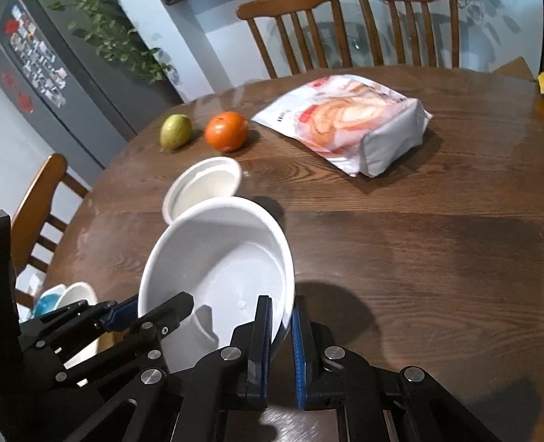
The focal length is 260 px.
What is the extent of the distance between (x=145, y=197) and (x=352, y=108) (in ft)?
1.103

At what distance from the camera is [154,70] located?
3.584 ft

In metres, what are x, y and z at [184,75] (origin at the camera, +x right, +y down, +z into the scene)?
(-0.478, -0.794, 1.197)

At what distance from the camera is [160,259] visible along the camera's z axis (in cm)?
17.2

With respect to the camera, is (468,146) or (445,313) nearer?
(445,313)

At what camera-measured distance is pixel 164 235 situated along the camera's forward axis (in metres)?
0.173

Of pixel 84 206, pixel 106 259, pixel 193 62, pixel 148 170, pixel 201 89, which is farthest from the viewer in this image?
pixel 201 89

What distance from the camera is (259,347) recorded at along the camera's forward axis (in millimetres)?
83

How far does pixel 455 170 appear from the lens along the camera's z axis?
0.221m

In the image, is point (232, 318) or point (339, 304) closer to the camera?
point (232, 318)

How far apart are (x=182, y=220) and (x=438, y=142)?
0.924 feet

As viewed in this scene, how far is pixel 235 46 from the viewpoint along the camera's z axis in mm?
1153

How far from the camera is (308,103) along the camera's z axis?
0.315 m

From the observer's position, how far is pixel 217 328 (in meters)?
0.169

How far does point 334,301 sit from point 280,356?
63 mm

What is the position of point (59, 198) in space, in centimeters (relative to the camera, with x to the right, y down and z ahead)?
(-153.1, -18.6, 140.2)

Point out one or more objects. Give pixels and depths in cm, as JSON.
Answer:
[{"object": "bowl", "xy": [219, 272], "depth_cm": 18.6}]

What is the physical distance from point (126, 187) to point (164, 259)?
0.353 meters
